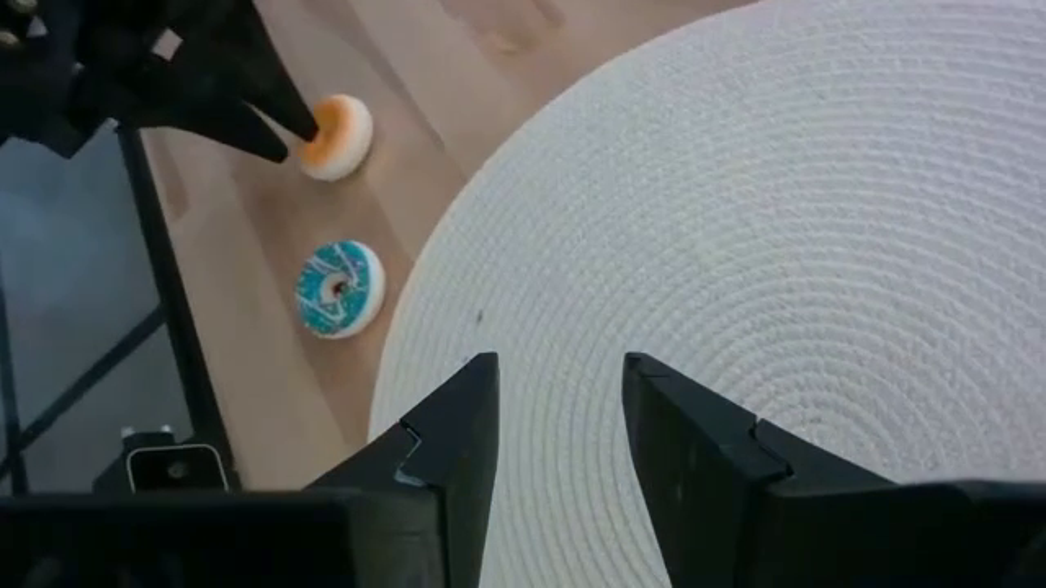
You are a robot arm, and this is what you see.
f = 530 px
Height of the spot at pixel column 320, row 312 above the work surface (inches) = 0.7
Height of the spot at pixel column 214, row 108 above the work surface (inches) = 1.9
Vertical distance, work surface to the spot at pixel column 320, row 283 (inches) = 0.6
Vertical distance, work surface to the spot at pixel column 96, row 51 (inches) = 4.0
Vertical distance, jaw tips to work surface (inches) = 4.1
